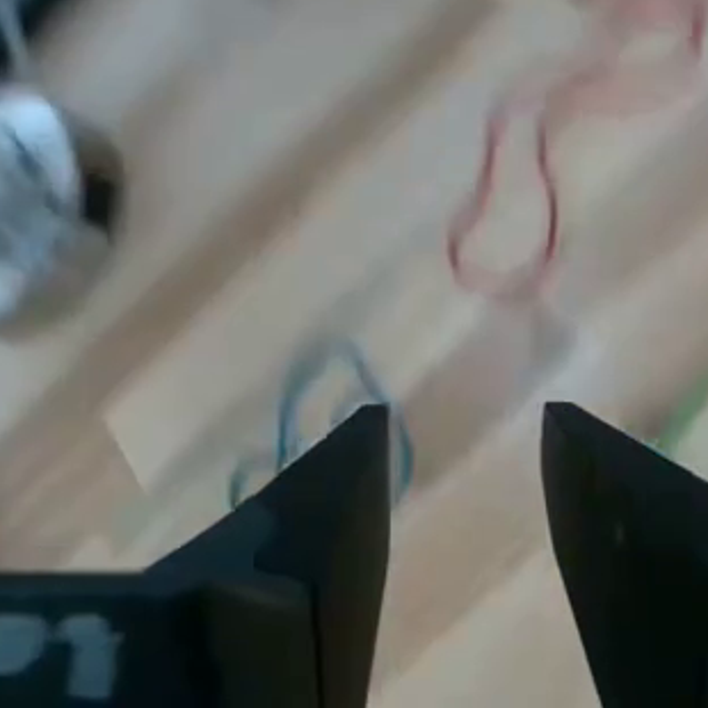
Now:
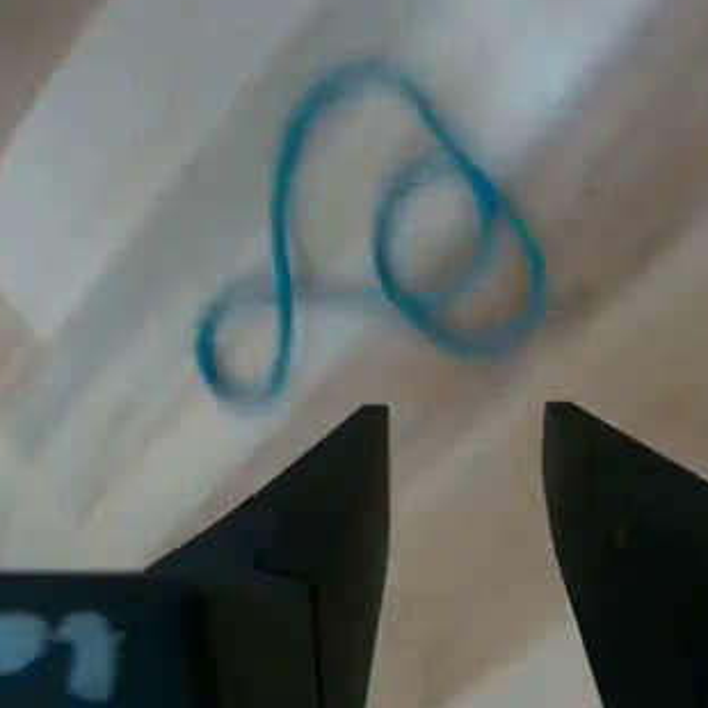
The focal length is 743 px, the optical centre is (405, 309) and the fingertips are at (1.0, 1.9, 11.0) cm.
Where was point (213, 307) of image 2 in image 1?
[239, 470]
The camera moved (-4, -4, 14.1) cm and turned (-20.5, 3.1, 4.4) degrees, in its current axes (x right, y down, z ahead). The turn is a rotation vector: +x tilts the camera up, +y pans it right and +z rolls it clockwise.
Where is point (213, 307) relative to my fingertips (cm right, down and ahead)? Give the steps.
Same point in image 1: (239, 470)
Lens distortion: small
Without the rotation = (239, 470) rotated by (20.5, -3.1, -4.4) degrees = (201, 215)
Shift in y = 215 - 307 = -92 px
Pixels from centre = 215 - 309 = -94 px
Depth = (focal length * move down - pixels from centre * move ahead) / shift = (743 * (-4) - (-94) * 14.1) / (-92) = (-2972 - (-1325.4)) / (-92) = -1646.6 / (-92) = 17.9 cm
Right of the camera = (x - centre x) * depth / focal length = (213 - 405) * 17.9 / 743 = -4.6 cm
Down from the camera = (y - centre y) * depth / focal length = (307 - 309) * 17.9 / 743 = 0.0 cm
Offset = (right, down, depth) - fingertips = (-4.6, 0.0, 17.9) - (1.0, 1.9, 11.0) = (-5.6, -1.9, 6.9) cm
If I closed now, would that point be between the fingertips? no
